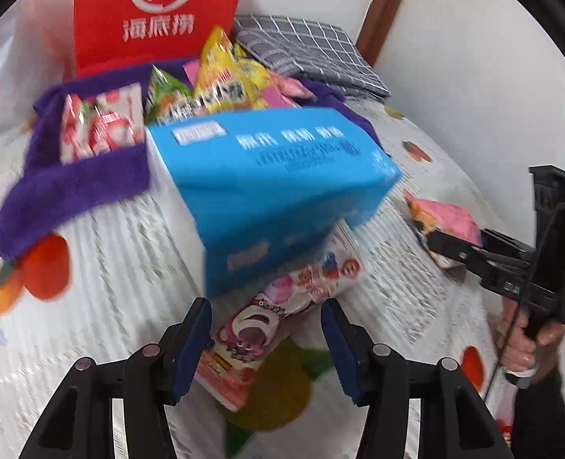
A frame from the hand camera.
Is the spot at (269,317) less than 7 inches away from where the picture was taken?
yes
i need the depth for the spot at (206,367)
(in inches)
3.7 inches
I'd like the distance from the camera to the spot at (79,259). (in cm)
11.1 centimetres
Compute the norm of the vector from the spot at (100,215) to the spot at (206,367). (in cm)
12.2 centimetres
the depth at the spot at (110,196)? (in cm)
13.7 centimetres
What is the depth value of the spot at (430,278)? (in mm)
182 millimetres
